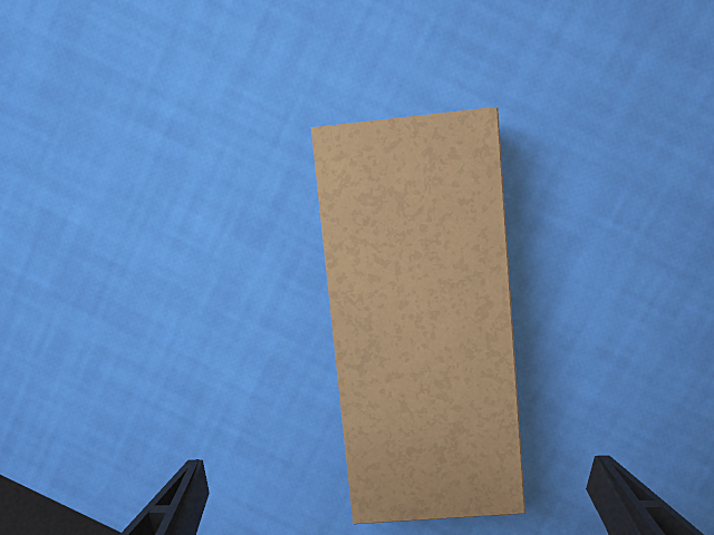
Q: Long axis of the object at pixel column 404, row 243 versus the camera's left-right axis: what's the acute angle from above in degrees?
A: 84°
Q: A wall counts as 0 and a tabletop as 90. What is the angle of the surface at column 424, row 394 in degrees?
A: 90°
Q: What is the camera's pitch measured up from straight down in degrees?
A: 7°
